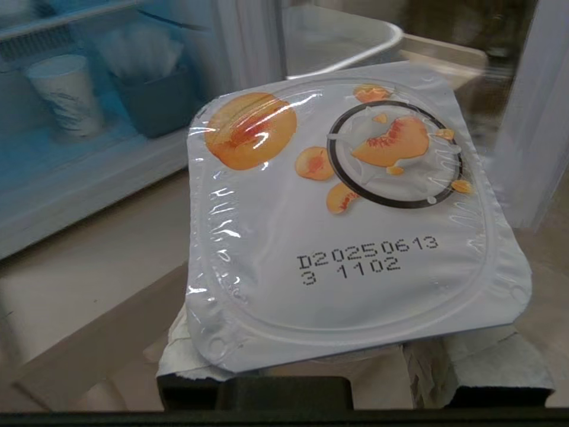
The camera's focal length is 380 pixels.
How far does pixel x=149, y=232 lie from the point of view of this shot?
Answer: Around 463 mm.
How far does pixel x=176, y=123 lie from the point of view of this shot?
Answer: Around 513 mm.
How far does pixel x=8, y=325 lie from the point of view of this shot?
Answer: Around 381 mm.
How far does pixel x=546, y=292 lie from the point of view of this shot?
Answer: Around 1303 mm.
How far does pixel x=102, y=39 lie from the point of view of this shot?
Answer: Around 466 mm.
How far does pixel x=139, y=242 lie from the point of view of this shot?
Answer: Around 452 mm.
